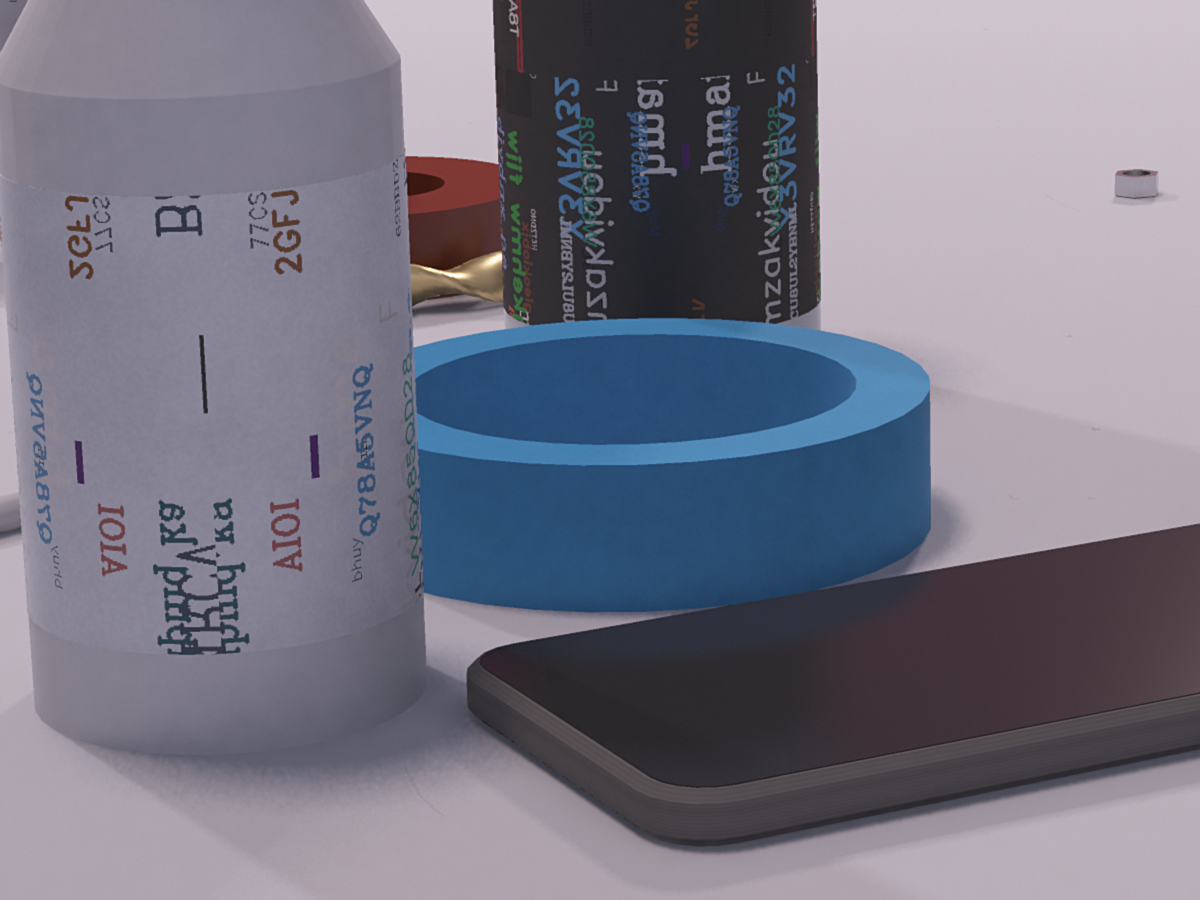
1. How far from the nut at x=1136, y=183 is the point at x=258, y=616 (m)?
0.413 m.
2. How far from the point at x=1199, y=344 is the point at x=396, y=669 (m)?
0.261 m.
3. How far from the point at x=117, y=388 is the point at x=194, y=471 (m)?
0.016 m.
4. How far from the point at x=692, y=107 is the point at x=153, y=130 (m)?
0.204 m.
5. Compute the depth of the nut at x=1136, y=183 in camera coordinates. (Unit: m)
0.919 m.
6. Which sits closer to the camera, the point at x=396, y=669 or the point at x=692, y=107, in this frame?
The point at x=396, y=669.
